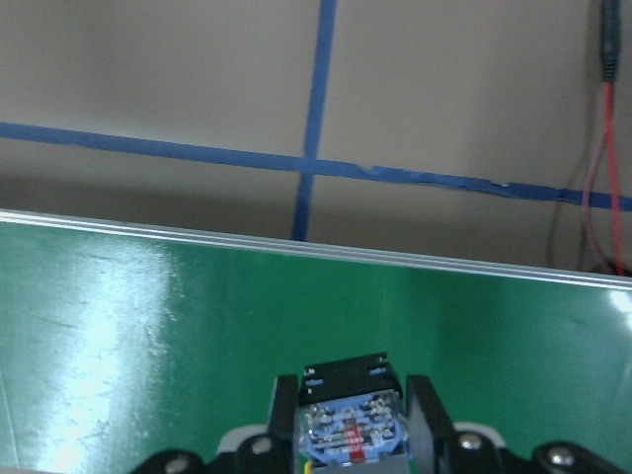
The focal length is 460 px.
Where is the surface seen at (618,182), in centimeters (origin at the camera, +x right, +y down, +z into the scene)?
(19.8, -3.6, 30.2)

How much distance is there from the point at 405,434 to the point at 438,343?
108 millimetres

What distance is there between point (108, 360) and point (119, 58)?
0.618ft

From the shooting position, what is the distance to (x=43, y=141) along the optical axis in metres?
0.306

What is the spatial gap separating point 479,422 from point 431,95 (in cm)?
20.0

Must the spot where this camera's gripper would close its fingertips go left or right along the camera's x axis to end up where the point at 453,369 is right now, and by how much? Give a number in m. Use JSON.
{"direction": "right", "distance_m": 0.063}

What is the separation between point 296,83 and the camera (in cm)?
29.5

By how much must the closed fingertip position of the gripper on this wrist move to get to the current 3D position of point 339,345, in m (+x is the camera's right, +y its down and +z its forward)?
(0.000, 0.002, 0.093)

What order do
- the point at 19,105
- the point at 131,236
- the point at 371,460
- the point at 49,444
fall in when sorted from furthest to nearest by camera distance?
the point at 19,105, the point at 49,444, the point at 131,236, the point at 371,460

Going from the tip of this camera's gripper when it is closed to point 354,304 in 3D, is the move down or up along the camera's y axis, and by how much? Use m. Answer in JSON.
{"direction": "up", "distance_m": 0.021}

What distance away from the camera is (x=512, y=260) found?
0.315 m

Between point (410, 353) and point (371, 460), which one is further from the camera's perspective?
point (410, 353)

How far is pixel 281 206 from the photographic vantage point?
0.311 meters

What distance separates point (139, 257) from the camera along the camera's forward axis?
246 millimetres

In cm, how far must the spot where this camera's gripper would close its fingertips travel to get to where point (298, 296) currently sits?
9.4

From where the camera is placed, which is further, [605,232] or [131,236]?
[605,232]

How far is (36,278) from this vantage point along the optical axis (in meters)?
0.250

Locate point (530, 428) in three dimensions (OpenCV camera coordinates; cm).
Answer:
(12.1, 10.8, 26.0)

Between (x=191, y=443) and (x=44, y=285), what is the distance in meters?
0.121

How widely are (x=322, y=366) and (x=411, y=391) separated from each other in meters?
0.039

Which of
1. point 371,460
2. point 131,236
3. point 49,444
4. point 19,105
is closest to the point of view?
point 371,460

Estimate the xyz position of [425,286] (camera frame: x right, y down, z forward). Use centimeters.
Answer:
(5.7, 2.6, 24.4)

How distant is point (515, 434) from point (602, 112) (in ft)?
0.680

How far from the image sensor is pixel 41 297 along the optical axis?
252 millimetres

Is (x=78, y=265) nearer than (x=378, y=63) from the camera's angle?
Yes

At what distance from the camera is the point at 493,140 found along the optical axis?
0.299m

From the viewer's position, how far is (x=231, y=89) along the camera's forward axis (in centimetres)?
29.7
